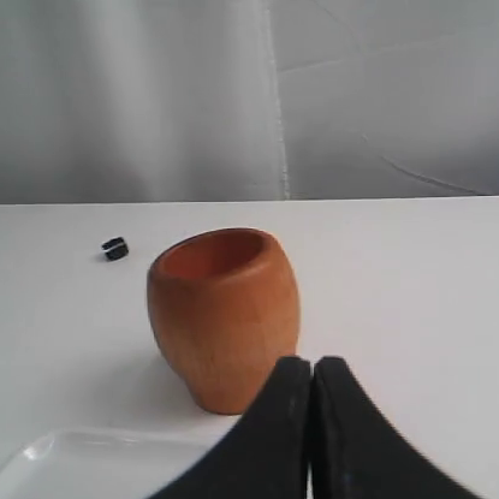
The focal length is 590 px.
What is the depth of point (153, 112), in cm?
86.4
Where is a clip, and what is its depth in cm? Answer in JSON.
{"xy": [116, 249], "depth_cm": 68.8}
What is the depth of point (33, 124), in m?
0.94
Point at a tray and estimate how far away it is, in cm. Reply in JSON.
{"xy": [65, 481], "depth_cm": 39.3}
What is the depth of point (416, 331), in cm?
48.0
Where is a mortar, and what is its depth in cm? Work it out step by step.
Pixel: (224, 315)
Edges: (156, 341), (300, 302)
Apparent size = √((300 − 156)² + (341 − 302)²) = 149 px
Real size ≈ 10.2 cm
Depth = focal length × real size / apparent size = 590 × 10.2 / 149 = 40.4 cm
